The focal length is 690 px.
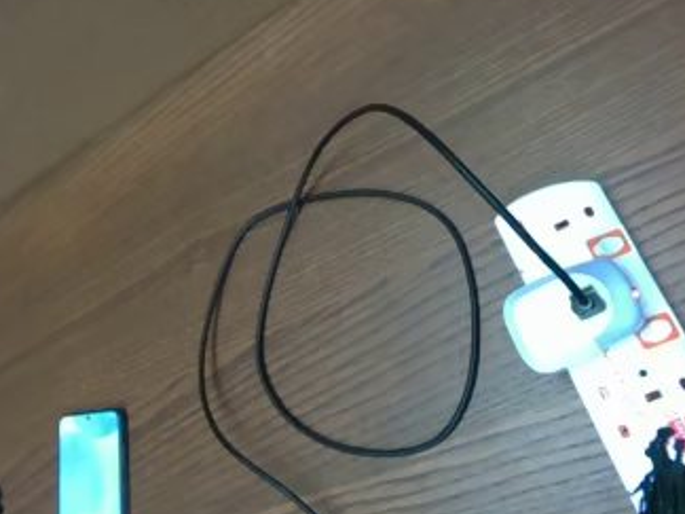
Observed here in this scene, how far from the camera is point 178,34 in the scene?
1.872 ft

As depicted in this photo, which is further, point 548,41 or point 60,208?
point 60,208

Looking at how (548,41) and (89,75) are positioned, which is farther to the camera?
(89,75)

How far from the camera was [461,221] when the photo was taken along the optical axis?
1.557ft

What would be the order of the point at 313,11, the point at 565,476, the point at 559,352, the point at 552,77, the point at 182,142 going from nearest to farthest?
the point at 559,352, the point at 565,476, the point at 552,77, the point at 313,11, the point at 182,142

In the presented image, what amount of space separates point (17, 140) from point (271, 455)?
37.7 centimetres

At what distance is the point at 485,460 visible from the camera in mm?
439

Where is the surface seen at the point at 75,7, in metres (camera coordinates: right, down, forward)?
(-0.204, -0.191, 0.510)

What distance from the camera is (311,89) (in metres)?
0.550

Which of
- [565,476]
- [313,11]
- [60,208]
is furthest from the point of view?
[60,208]

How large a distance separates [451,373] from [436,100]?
0.194 metres

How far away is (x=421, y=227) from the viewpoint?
0.486 metres

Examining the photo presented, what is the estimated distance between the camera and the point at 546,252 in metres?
0.418

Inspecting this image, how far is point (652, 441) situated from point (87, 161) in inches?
21.01

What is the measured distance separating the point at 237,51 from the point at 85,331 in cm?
28.5

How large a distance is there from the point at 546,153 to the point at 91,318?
0.414m

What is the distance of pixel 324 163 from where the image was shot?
0.533 m

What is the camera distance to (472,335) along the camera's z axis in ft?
1.501

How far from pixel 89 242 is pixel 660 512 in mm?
609

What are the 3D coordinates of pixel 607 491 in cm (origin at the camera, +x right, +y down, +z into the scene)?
(15.4, 13.6, 40.6)

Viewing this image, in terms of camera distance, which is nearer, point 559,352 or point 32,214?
point 559,352

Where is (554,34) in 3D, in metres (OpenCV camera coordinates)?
(0.144, -0.151, 0.468)

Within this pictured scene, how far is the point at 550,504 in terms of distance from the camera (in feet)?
1.371
